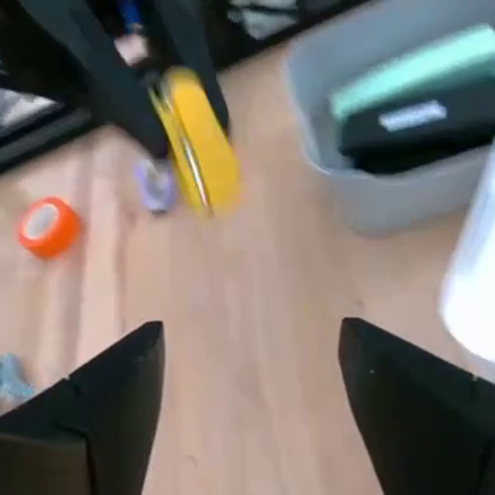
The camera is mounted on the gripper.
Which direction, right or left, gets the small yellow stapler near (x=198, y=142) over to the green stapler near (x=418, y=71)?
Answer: right
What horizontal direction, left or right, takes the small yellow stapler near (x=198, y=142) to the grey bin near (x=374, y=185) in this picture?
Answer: right
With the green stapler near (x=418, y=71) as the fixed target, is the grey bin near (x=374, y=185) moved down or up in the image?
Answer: up
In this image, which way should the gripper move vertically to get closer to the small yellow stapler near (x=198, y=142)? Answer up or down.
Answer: up
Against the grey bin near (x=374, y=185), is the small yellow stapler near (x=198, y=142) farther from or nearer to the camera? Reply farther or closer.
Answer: closer
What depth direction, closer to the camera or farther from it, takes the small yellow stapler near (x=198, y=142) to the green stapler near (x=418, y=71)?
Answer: farther
